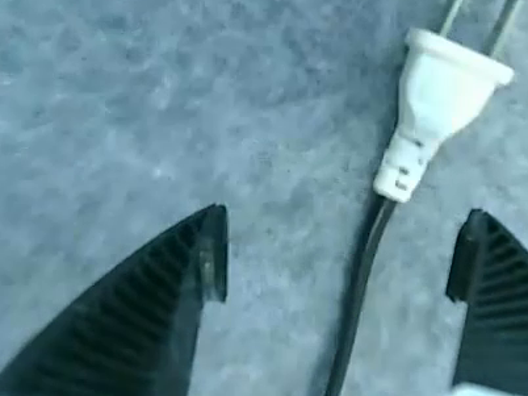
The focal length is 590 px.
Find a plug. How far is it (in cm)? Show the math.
Location: (448, 80)
Endpoints: (406, 60), (474, 118)
Size in pixels = √((474 − 406)² + (118 − 60)²) = 89 px
True size ≈ 2.0 cm
Distance from the camera = focal length × true size / size in pixels = 590 × 2.0 / 89 = 13.3 cm
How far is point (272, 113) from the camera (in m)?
0.143
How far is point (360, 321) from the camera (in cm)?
14.9
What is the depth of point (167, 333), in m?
0.092
